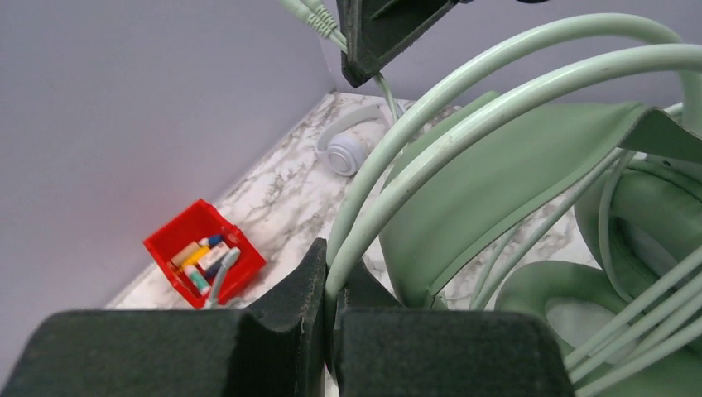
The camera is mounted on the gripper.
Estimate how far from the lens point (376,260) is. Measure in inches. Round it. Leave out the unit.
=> 22
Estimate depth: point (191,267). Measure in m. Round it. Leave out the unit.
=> 0.61
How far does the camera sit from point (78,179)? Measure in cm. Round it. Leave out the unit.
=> 54
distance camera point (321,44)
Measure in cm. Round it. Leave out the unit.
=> 89
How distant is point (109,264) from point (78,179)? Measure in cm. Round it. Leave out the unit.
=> 16
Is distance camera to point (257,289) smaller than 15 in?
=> No.
